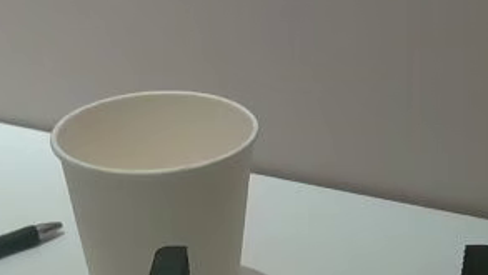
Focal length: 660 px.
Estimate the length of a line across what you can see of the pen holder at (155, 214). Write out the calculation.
Physical size ≈ 7.4 cm
Opposite edges: (73, 216), (242, 238)
Size in pixels = √((242 − 73)² + (238 − 216)²) = 170 px
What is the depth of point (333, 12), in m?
0.42
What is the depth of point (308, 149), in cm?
47.1
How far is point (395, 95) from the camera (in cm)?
43.1
